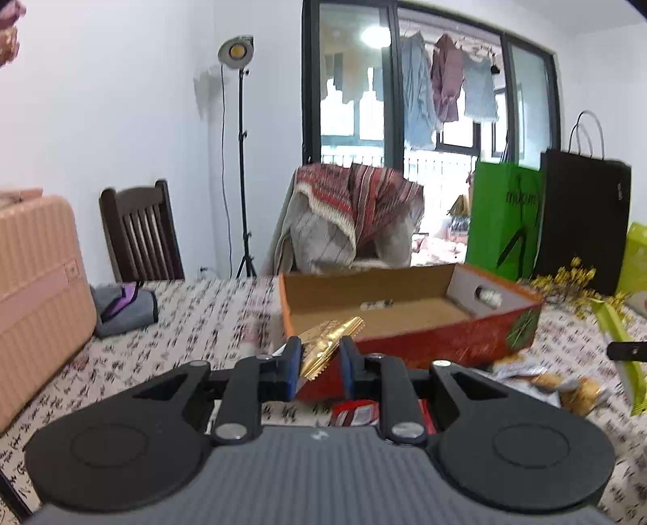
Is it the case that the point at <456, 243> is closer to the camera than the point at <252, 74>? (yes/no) No
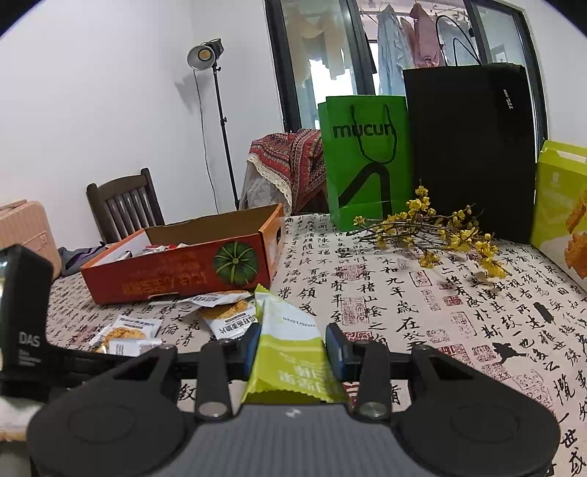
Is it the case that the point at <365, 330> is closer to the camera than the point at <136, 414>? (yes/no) No
